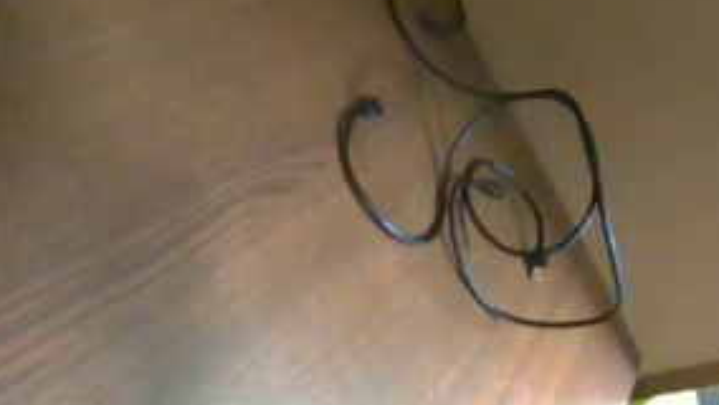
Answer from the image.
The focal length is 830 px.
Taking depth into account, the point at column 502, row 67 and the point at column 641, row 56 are 14 cm apart.
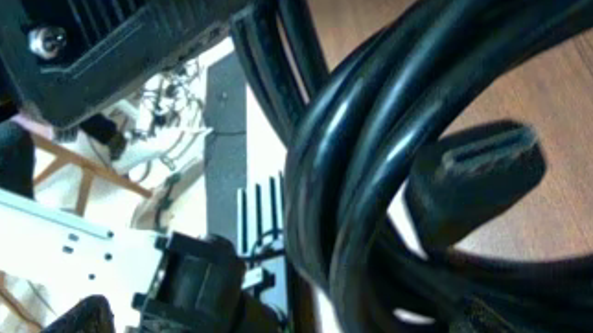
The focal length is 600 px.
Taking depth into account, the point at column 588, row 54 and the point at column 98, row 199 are 199 cm apart.
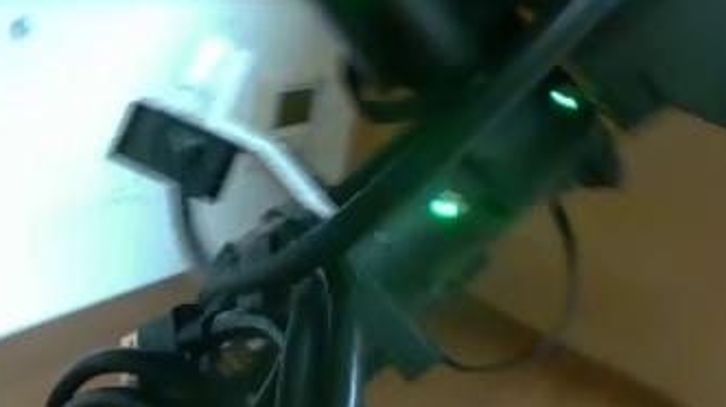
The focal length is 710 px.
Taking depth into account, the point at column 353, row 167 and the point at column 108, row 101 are 51 cm apart.
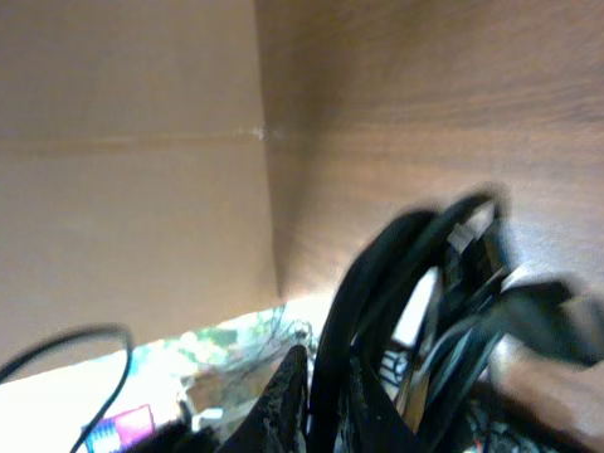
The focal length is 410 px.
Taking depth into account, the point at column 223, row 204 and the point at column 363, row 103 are 41 cm apart.
